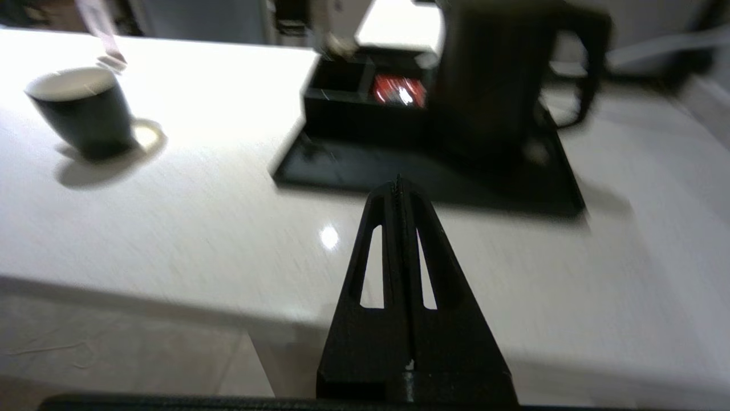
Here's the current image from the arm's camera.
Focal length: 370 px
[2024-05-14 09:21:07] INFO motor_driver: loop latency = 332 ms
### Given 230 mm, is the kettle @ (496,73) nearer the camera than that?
no

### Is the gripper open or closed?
It is closed.

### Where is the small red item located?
The small red item is in a compartment of the black tray.

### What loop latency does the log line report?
The log line reports a loop latency of 332 ms.

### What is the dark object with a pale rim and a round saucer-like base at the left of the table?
A cup on a saucer.

